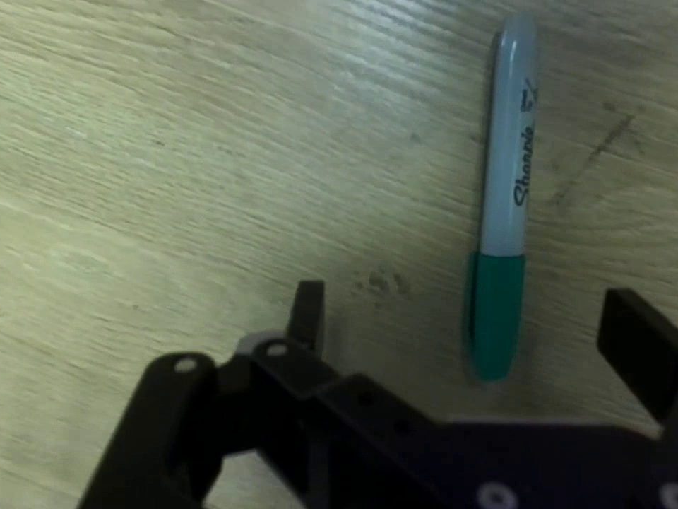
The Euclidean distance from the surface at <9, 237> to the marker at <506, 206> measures 216 mm.
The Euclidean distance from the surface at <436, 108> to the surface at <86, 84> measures 146 mm.
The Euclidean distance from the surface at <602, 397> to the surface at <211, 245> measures 181 mm.
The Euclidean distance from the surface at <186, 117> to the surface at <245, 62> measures 34 mm.
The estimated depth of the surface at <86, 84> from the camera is 221 mm.
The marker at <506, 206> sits 193 mm from the camera.
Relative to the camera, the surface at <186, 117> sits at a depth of 218 mm.
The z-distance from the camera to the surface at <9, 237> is 239 mm.
